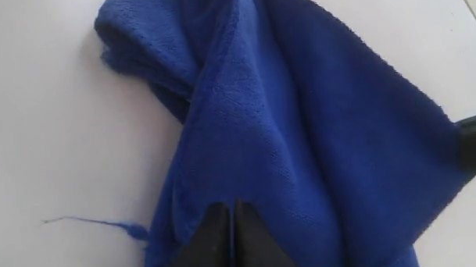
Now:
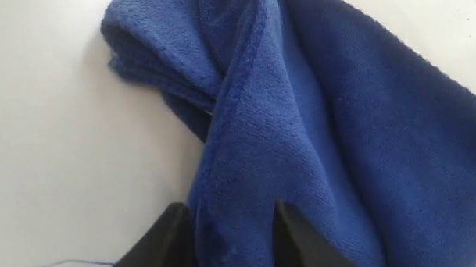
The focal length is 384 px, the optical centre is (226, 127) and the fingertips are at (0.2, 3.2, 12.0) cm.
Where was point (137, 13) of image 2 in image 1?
[127, 12]
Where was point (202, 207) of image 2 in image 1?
[178, 179]
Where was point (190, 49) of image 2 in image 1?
[173, 44]
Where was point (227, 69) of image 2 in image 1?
[204, 62]
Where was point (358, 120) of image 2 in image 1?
[323, 108]
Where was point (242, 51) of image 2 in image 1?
[216, 48]
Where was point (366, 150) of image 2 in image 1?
[329, 134]
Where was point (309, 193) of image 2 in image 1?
[273, 171]
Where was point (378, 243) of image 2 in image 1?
[335, 215]
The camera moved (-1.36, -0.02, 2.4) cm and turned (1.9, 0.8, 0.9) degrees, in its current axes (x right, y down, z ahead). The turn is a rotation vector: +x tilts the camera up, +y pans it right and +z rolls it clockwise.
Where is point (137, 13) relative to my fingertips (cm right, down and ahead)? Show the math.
In image 1: (127, 12)
Lens distortion: small
Corrected for the turn = (127, 12) rotated by (-1.9, -0.8, -0.9) degrees = (121, 27)
Parallax in x = 121 − 137 = -16 px
Pixels from centre = 121 − 226 = -105 px
Depth = (focal length × move right − pixels from centre × move ahead) ÷ parallax = (384 × (-1.36) − (-105) × 2.4) ÷ (-16) = (-522.24 − (-252)) ÷ (-16) = -270.24 ÷ (-16) = 16.9 cm
Right of the camera = (x − centre x) × depth ÷ focal length = (137 − 226) × 16.9 ÷ 384 = -3.9 cm
Down from the camera = (y − centre y) × depth ÷ focal length = (13 − 127) × 16.9 ÷ 384 = -5.0 cm
From the fingertips = (right, down, depth) − fingertips = (-3.9, -5.0, 16.9) − (0.2, 3.2, 12.0) = (-4.1, -8.2, 4.9) cm
If I closed now, would that point be between the fingertips? no
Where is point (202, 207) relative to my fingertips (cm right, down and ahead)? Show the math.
In image 1: (178, 179)
Lens distortion: small
Corrected for the turn = (178, 179) rotated by (-1.9, -0.8, -0.9) degrees = (173, 193)
Parallax in x = 173 − 202 = -29 px
Pixels from centre = 173 − 226 = -53 px
Depth = (focal length × move right − pixels from centre × move ahead) ÷ parallax = (384 × (-1.36) − (-53) × 2.4) ÷ (-29) = (-522.24 − (-127.2)) ÷ (-29) = -395.04 ÷ (-29) = 13.6 cm
Right of the camera = (x − centre x) × depth ÷ focal length = (202 − 226) × 13.6 ÷ 384 = -0.8 cm
Down from the camera = (y − centre y) × depth ÷ focal length = (207 − 127) × 13.6 ÷ 384 = 2.8 cm
From the fingertips = (right, down, depth) − fingertips = (-0.8, 2.8, 13.6) − (0.2, 3.2, 12.0) = (-1.0, -0.4, 1.6) cm
If I closed now, would that point be between the fingertips? no
